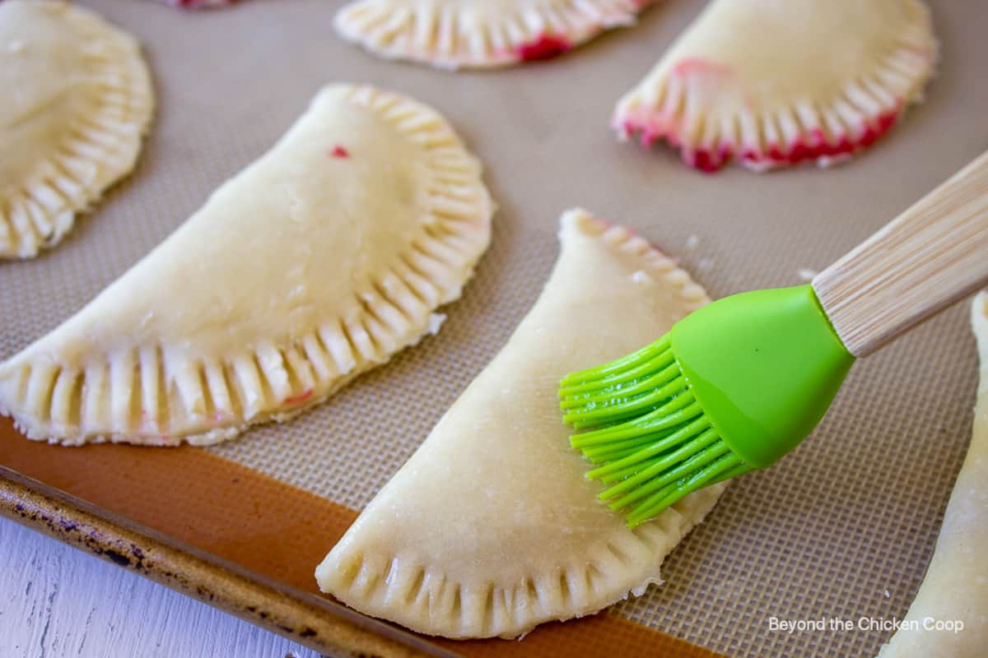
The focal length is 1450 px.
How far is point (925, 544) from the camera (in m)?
0.352
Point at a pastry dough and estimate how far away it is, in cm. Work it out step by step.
Location: (524, 468)
Endpoints: (426, 631), (651, 248)
Size in pixels = √((651 − 426)² + (631 − 248)²) = 444 px
True size ≈ 10.7 cm
Depth = focal length × true size ÷ size in pixels = 1450 × 10.7 ÷ 444 = 34.9 cm
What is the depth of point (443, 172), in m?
0.440
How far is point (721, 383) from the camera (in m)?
0.327
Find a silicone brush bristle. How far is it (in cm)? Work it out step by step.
Location: (644, 433)
Endpoints: (593, 368), (692, 490)
Size in pixels = √((692 − 593)² + (490 − 368)²) = 157 px
True size ≈ 3.7 cm
Depth = focal length × true size ÷ size in pixels = 1450 × 3.7 ÷ 157 = 34.2 cm
